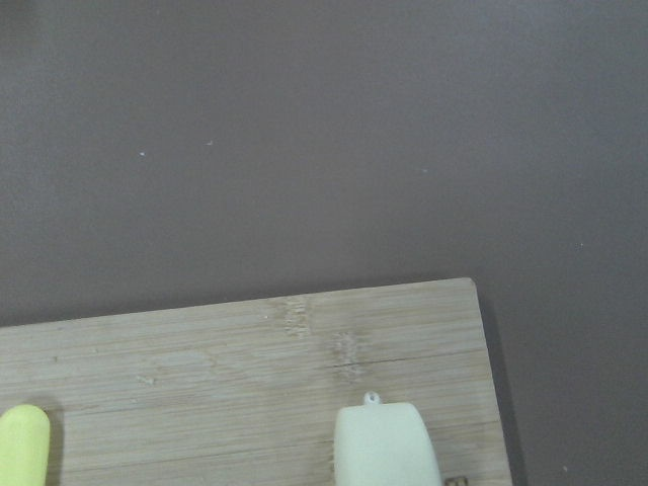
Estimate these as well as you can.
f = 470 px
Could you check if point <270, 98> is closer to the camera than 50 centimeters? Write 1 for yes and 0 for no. 1
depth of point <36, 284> 23.3 centimeters
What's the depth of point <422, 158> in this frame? 25.3 centimeters
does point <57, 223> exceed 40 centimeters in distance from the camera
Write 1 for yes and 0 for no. 0
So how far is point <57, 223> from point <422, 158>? 19.3 centimeters
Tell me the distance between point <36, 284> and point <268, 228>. 11.8 centimeters
